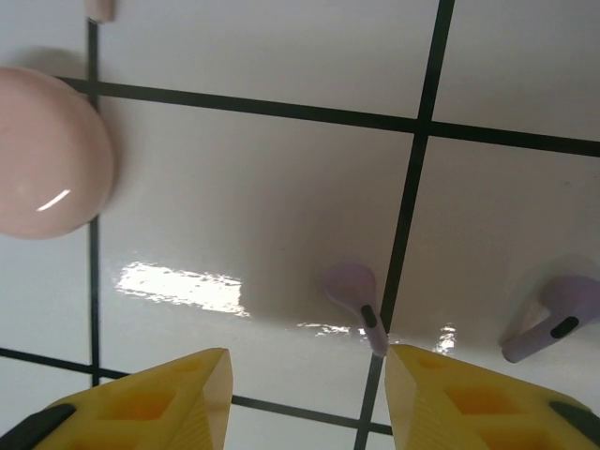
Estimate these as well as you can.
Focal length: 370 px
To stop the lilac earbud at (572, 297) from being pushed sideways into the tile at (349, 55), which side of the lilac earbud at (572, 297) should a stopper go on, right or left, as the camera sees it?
left
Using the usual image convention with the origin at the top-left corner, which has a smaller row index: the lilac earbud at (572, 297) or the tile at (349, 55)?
the tile
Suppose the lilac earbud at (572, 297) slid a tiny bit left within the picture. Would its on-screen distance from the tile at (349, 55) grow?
no
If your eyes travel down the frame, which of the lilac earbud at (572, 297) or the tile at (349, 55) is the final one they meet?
the lilac earbud
